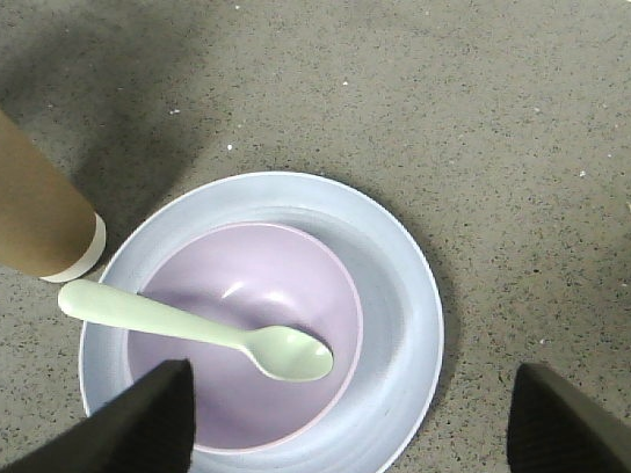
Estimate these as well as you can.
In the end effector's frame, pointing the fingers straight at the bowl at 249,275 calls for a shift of 7cm to the left and 7cm down.
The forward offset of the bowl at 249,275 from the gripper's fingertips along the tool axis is 25cm.
